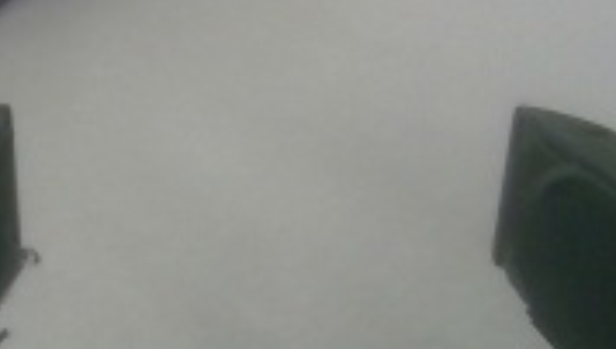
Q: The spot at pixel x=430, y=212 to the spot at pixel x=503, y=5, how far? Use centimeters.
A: 8.0 centimeters
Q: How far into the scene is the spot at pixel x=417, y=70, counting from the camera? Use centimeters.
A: Around 21.5 centimeters.
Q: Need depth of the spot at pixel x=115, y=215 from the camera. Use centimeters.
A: About 18.4 centimeters from the camera.
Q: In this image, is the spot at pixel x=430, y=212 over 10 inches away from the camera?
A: Nope.
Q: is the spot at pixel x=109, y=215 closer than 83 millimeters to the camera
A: Nope.
